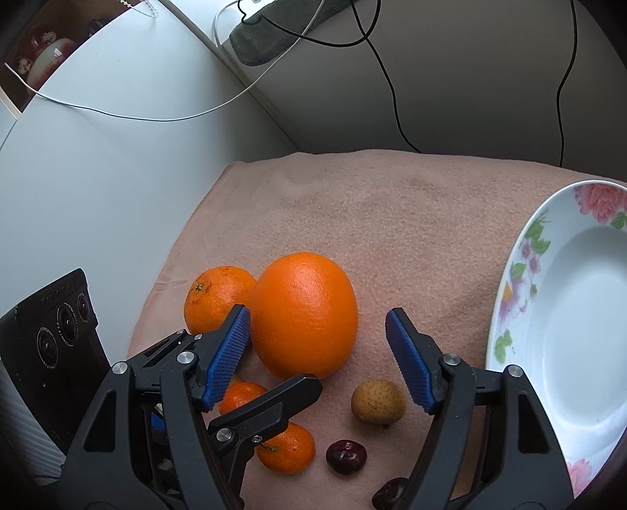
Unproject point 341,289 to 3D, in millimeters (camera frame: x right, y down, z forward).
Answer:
(14, 22, 125)

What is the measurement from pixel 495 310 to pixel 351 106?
345mm

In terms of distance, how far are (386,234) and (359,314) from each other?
0.200ft

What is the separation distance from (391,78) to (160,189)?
0.371 metres

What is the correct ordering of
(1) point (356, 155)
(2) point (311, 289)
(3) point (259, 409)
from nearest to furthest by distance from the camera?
(3) point (259, 409) → (2) point (311, 289) → (1) point (356, 155)

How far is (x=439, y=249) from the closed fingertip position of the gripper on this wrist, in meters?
0.088

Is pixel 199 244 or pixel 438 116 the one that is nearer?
pixel 438 116

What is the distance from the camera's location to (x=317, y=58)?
10.42 inches

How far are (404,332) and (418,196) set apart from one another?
114 mm

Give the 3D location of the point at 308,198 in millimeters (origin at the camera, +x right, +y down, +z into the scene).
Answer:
(-7, -49, 234)

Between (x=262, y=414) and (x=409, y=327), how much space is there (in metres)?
0.073

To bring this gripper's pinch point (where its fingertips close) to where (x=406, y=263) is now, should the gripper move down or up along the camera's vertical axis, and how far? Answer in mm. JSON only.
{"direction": "up", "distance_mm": 27}

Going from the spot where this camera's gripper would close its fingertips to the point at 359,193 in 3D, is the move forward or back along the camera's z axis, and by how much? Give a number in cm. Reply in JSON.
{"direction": "forward", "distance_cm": 7.0}

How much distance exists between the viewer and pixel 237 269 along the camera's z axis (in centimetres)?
19.4

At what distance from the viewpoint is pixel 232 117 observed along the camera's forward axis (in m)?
0.381

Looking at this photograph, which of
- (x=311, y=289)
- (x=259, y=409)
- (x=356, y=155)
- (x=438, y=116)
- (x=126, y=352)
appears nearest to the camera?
(x=259, y=409)

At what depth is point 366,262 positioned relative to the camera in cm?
16.7

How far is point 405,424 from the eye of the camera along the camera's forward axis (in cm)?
10.2

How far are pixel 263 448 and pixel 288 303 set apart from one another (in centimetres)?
9.4

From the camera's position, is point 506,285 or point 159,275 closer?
point 506,285

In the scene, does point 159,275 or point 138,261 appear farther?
point 159,275

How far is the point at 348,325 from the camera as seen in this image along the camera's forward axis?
0.120 m

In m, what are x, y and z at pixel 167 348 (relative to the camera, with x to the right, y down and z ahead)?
(-0.107, 0.073, 0.140)

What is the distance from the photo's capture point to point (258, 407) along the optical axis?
0.082 metres

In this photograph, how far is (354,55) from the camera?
237mm

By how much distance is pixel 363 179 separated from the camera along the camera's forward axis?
20.5cm

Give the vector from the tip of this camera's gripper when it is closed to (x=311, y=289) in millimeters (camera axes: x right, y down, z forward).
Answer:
(-3, -16, -13)
